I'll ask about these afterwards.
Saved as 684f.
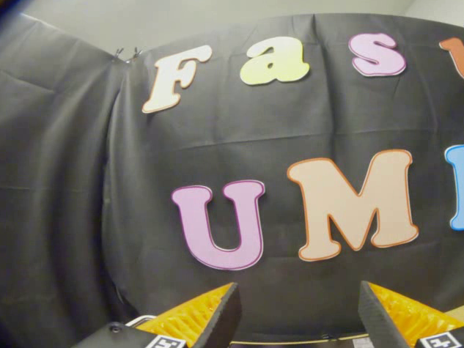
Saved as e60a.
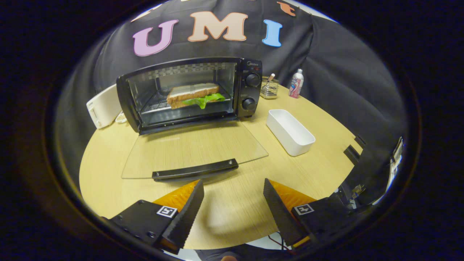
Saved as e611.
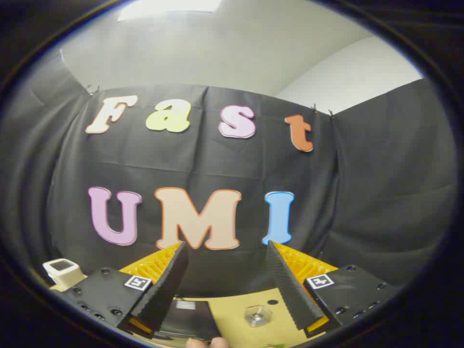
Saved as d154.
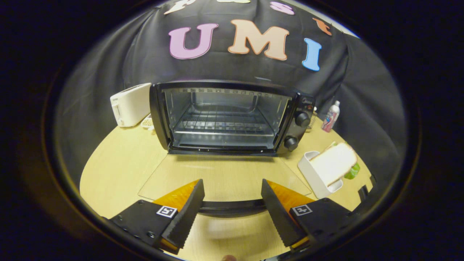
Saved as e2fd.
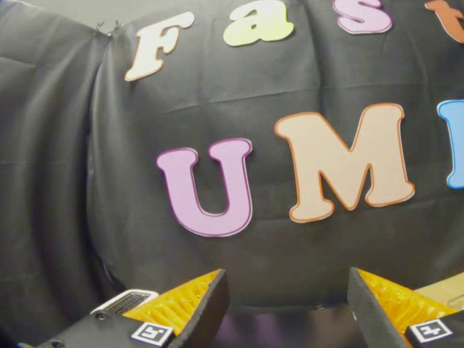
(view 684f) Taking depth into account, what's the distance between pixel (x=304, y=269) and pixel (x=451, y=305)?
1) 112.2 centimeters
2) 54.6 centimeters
2)
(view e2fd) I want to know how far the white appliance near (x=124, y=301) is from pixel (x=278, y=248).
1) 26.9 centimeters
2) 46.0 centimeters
2)
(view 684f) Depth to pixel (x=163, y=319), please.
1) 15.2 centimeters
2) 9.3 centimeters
2)
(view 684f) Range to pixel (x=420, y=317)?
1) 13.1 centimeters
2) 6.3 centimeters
2)
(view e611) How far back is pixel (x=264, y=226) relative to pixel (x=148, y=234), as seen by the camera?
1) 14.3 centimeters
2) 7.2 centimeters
1)
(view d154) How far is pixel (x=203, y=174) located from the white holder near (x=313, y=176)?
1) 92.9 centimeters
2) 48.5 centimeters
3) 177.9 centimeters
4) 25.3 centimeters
4)
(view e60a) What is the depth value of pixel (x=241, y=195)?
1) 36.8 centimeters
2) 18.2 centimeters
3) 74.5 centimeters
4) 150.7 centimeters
2)
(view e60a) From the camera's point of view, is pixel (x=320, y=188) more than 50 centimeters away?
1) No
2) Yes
1)
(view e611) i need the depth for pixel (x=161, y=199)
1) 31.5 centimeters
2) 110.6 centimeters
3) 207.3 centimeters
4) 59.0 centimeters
4)
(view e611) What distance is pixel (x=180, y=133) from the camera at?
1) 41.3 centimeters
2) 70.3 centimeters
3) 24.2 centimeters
2)
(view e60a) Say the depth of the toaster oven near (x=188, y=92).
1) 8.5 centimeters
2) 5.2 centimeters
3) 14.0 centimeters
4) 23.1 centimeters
4)
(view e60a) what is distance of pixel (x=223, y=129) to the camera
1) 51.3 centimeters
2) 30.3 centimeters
2)
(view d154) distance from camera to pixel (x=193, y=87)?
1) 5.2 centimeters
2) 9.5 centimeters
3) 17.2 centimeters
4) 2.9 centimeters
3)
